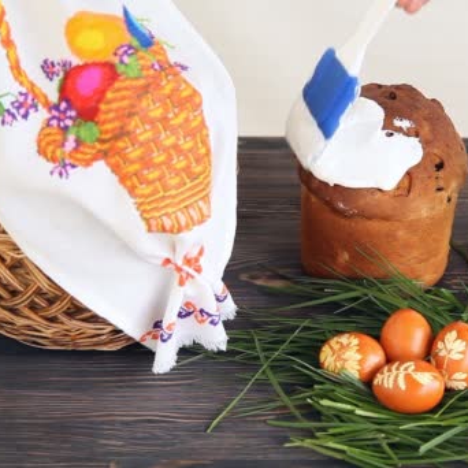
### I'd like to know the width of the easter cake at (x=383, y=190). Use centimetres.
15.6 centimetres

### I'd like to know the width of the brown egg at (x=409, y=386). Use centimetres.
4.1 centimetres

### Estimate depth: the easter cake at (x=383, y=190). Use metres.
1.243 metres

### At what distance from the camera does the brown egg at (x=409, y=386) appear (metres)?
1.162 metres

